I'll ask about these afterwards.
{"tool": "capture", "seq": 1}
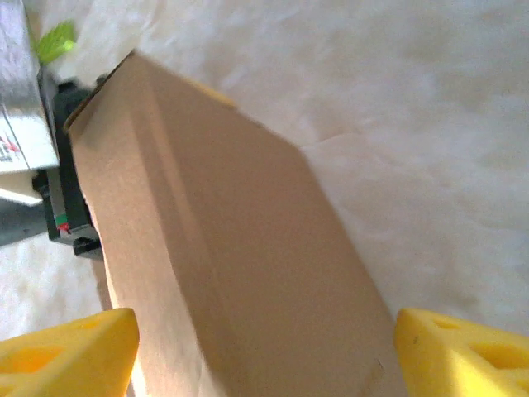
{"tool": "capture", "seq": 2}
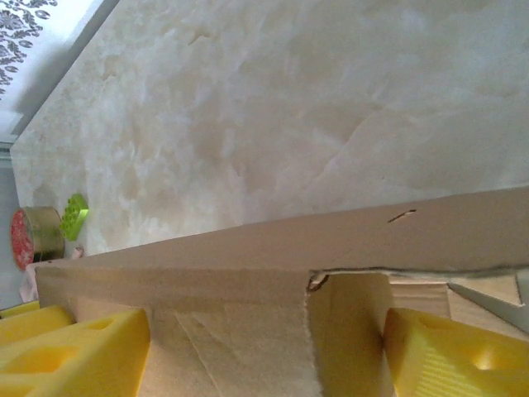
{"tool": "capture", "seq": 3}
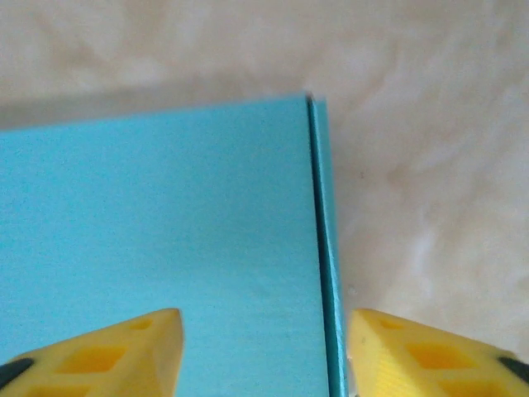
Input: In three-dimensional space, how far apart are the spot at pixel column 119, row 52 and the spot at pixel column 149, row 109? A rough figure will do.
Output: 0.03 m
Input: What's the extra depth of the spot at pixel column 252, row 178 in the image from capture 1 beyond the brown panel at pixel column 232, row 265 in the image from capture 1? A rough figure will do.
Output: 0.04 m
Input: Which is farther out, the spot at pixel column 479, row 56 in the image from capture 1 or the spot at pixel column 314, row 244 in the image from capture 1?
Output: The spot at pixel column 479, row 56 in the image from capture 1
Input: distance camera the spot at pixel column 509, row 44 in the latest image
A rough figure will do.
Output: 0.14 m
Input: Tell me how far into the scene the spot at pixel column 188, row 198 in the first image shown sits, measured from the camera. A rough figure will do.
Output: 0.11 m
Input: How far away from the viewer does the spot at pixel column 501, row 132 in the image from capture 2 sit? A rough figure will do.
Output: 0.17 m
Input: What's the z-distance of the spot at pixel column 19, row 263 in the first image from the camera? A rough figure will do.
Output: 0.41 m
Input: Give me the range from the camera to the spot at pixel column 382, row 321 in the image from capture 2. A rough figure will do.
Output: 0.09 m
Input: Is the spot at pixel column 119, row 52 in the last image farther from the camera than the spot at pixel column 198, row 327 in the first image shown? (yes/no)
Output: Yes
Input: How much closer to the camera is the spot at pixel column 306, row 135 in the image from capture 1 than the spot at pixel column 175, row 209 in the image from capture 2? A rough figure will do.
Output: 0.07 m
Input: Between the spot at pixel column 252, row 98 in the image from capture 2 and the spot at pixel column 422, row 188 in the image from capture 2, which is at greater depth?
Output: The spot at pixel column 252, row 98 in the image from capture 2
